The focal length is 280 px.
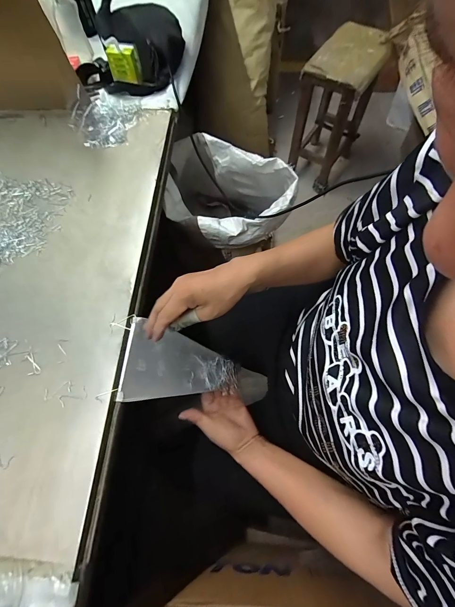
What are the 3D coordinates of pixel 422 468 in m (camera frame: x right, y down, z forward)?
(0.140, 0.118, 0.203)

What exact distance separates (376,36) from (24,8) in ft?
4.080

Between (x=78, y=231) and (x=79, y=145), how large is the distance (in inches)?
7.87

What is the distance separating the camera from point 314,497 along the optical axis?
1.180 ft

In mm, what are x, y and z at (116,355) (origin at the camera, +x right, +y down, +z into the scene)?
(-152, 71, 388)

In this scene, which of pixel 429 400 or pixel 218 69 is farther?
pixel 218 69

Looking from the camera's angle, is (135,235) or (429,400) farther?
(135,235)

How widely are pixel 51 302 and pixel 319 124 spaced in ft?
5.575

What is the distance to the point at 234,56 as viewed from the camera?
53.41 inches

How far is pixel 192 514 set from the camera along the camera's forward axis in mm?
670

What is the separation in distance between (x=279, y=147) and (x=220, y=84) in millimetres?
456

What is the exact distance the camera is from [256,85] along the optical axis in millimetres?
1375

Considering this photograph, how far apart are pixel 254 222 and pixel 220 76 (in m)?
1.197

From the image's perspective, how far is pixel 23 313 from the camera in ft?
1.377

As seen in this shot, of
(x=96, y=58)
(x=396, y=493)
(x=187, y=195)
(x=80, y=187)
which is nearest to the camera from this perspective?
(x=396, y=493)

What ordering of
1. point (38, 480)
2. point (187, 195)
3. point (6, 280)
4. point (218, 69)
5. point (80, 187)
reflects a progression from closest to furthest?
point (38, 480) < point (6, 280) < point (80, 187) < point (187, 195) < point (218, 69)

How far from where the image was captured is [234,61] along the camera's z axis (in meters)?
1.366

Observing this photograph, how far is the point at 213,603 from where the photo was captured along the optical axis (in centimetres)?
42.1

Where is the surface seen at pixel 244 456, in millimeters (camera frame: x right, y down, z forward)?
(26, 228, 422)

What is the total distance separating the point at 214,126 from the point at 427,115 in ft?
3.112

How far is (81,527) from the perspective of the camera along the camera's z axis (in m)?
0.316

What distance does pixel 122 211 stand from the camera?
0.490 metres
